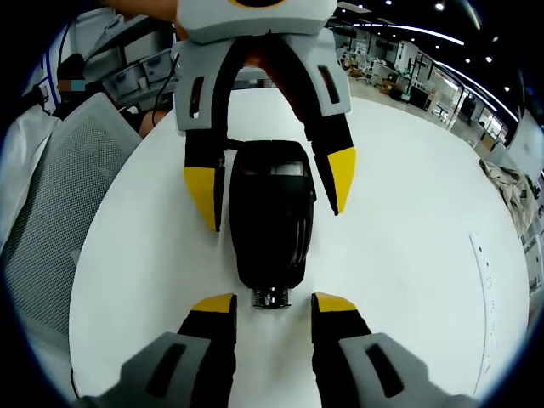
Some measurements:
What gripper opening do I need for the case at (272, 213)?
4.2 centimeters.

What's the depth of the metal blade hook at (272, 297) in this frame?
11.0 centimeters.

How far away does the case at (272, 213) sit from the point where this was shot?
8.4 centimeters.

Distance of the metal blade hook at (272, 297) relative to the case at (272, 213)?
6.3 centimeters.

